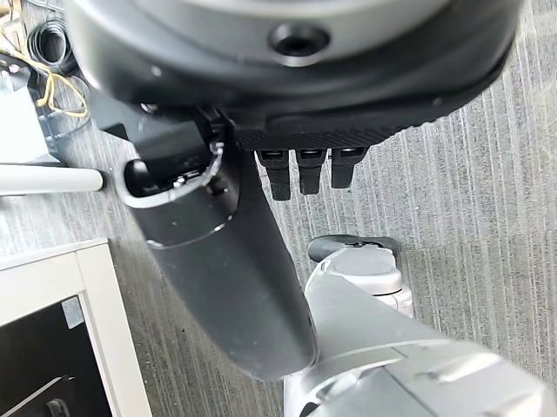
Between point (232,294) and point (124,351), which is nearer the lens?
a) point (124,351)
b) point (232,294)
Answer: b
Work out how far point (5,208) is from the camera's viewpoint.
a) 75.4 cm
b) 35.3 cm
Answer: a
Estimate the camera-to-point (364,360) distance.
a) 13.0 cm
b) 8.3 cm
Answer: a
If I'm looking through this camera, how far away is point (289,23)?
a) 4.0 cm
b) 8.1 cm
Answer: a
